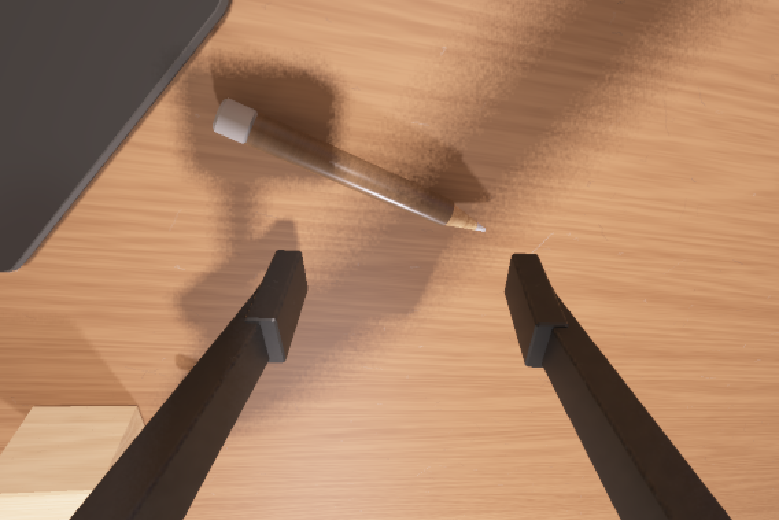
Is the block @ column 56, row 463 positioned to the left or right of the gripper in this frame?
left

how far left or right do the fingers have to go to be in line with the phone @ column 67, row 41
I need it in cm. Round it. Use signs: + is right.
-10

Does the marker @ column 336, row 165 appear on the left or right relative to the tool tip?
left

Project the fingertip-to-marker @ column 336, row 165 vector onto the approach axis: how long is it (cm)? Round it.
4

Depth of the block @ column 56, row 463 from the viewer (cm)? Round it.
20

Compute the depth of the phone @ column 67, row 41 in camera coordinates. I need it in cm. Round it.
11

